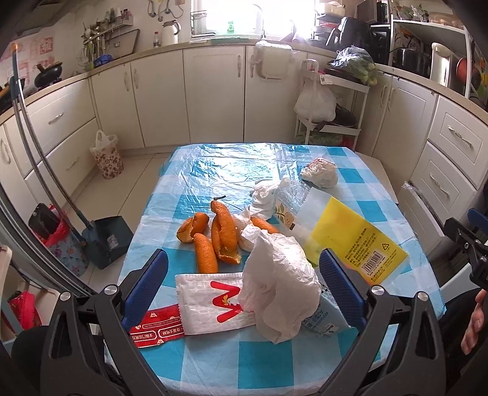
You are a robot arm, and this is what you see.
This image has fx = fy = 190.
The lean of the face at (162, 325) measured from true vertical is 88 deg.
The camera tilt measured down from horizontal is 42 deg.
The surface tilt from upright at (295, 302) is 23 deg.
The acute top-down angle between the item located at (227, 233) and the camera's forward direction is 19 deg.
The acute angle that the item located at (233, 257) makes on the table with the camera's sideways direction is 58 deg.
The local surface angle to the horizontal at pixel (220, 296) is 24 deg.
